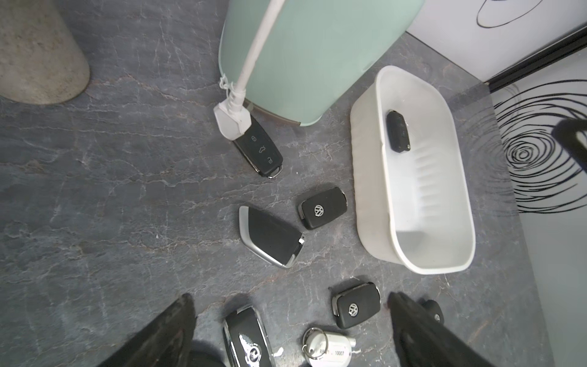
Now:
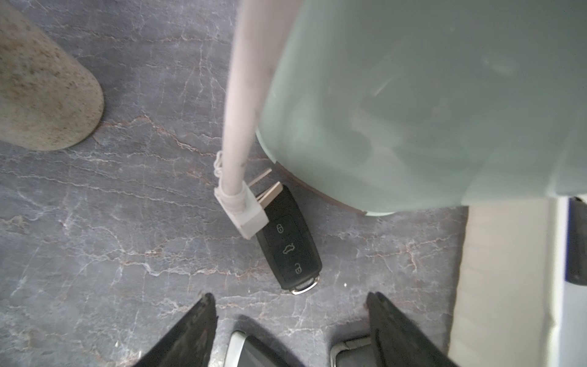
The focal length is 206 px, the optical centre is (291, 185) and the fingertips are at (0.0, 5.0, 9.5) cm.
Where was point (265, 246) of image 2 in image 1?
[246, 151]
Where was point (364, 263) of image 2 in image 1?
[304, 159]
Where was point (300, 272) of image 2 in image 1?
[271, 162]
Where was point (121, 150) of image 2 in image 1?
[116, 102]
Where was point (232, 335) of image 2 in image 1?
[239, 209]
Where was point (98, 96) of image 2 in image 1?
[85, 58]
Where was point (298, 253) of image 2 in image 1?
[268, 152]
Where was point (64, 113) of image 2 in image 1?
[73, 67]
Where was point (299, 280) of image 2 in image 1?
[271, 168]
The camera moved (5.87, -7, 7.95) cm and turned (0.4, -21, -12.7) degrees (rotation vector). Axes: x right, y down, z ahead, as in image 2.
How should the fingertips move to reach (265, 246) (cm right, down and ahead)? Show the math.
In image 1: (246, 151)
Lens distortion: small
Without the rotation = (246, 151) rotated by (-0.4, 21, 12.7) degrees = (330, 152)
Shift in y = 152 − 246 = -94 px
Pixels from centre = 152 − 185 = -33 px
Depth = (focal length × move down − pixels from centre × move ahead) / shift = (206 × (-7) − (-33) × 7.95) / (-94) = (-1442 − (-262.35)) / (-94) = -1179.65 / (-94) = 12.5 cm
Right of the camera ≈ -1.5 cm
Down from the camera ≈ 3.5 cm
Offset = (right, down, depth) − fingertips = (-1.5, 3.5, 12.5) − (0.0, 5.0, 9.5) = (-1.5, -1.5, 3.0) cm
If I closed now, would that point be between the fingertips? no
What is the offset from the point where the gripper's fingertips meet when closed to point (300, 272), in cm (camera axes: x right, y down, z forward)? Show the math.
In image 1: (271, 162)
Lens distortion: small, but non-square pixels can throw off triangulation
Depth ≈ 13.5 cm
Right of the camera ≈ 0.6 cm
Down from the camera ≈ 5.4 cm
Offset = (right, down, depth) − fingertips = (0.6, 5.4, 13.5) − (0.0, 5.0, 9.5) = (0.6, 0.4, 4.0) cm
If I closed now, would that point be between the fingertips? no
